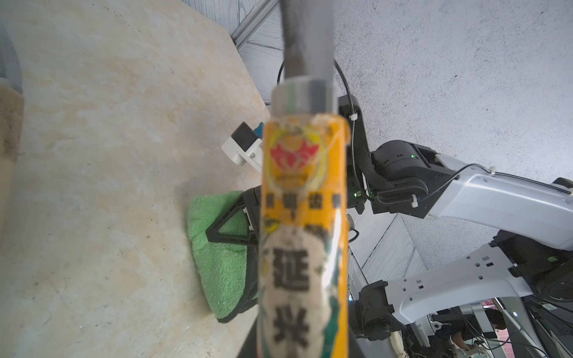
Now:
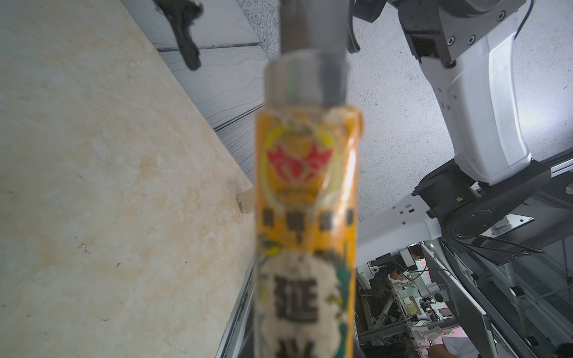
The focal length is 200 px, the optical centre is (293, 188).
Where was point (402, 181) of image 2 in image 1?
[481, 235]
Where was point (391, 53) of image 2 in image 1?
[476, 110]
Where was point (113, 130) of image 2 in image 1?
[244, 170]
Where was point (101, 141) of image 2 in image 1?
[239, 178]
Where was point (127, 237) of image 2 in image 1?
hidden
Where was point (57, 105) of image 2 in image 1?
[222, 154]
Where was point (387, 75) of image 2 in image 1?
[470, 129]
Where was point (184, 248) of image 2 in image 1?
hidden
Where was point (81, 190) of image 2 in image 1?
hidden
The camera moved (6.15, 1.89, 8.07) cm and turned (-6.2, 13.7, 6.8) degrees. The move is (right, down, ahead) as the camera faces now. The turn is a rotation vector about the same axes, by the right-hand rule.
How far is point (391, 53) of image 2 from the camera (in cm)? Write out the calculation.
In image 1: (476, 110)
Lens distortion: small, but non-square pixels can throw off triangulation
Estimated depth ≈ 48.9 cm
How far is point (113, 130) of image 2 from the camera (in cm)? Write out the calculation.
In image 1: (244, 170)
Lens distortion: small
With the camera's turn undone = (244, 170) rotated by (6.2, -13.7, -6.8) degrees = (184, 155)
Shift in x = 184 - 113 = 71 px
Pixels from centre = 184 - 293 = -109 px
Depth = (focal length × move right - pixels from centre × move ahead) / shift = (200 × 6.15 - (-109) × 8.07) / 71 = (1230 - (-879.63)) / 71 = 2109.63 / 71 = 29.7 cm
